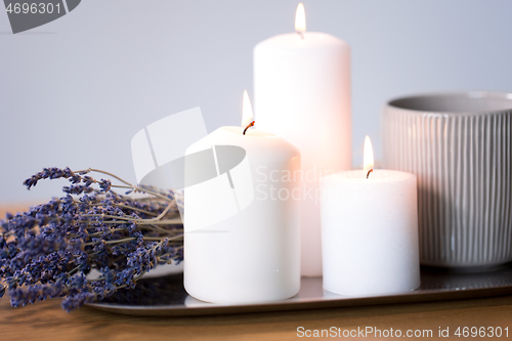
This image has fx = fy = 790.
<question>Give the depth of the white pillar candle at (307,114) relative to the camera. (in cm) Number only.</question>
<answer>51.4</answer>
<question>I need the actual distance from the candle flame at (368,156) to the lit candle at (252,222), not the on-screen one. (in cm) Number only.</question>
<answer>9.4</answer>
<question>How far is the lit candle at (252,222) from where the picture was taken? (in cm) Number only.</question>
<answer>46.1</answer>
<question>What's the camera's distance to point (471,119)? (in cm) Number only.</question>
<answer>49.8</answer>
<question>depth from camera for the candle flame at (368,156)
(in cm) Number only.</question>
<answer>50.5</answer>
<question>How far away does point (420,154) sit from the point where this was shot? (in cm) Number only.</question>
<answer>51.5</answer>
